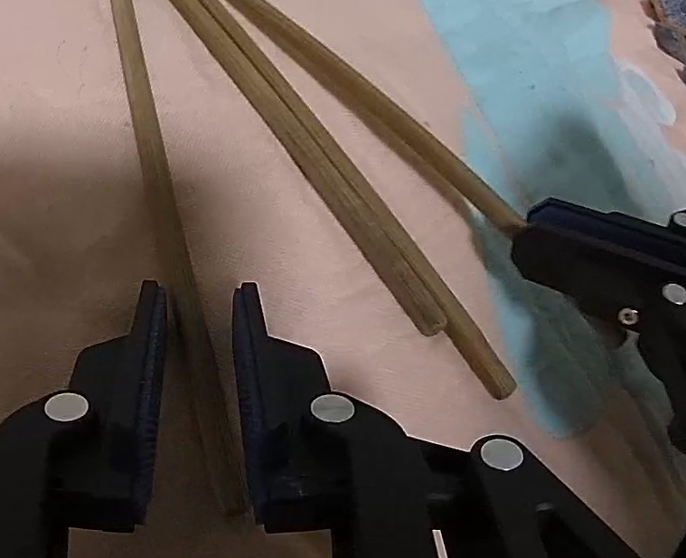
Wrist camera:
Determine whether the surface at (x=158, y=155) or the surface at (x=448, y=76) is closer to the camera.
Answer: the surface at (x=158, y=155)
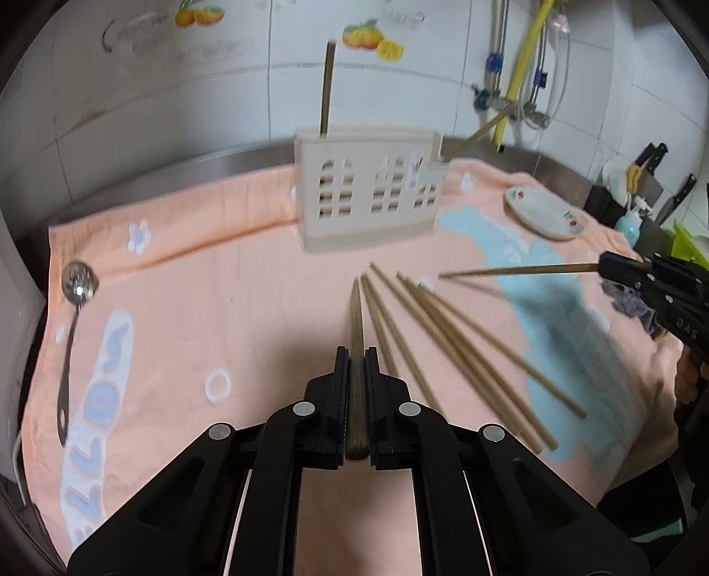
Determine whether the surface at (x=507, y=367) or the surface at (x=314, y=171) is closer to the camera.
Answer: the surface at (x=507, y=367)
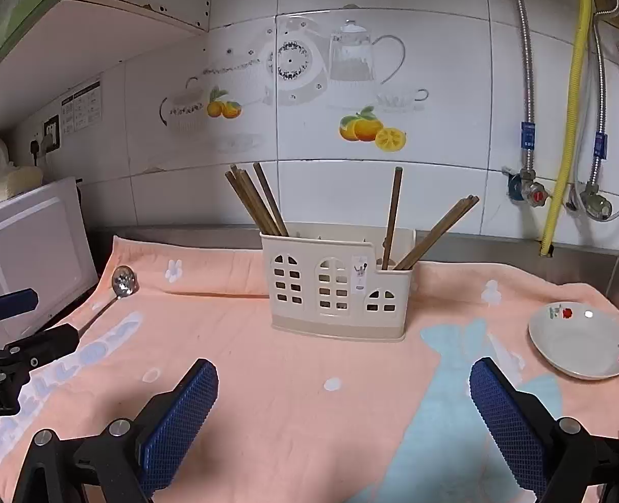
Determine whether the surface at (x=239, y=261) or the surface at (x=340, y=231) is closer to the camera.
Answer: the surface at (x=340, y=231)
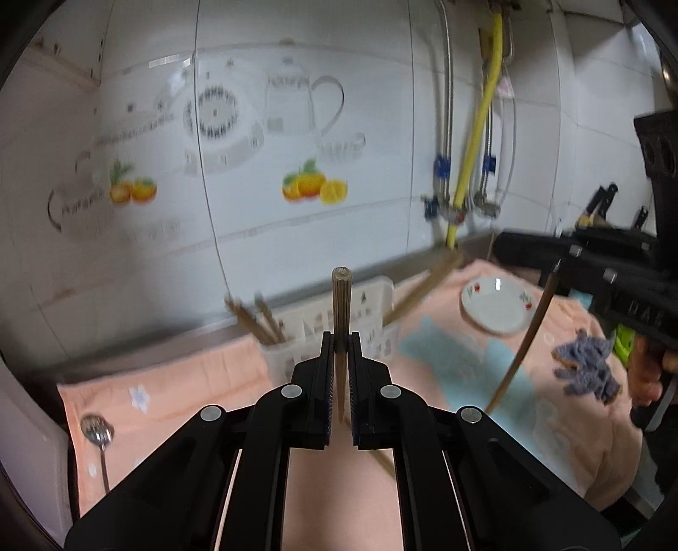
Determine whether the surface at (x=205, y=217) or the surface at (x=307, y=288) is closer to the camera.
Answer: the surface at (x=205, y=217)
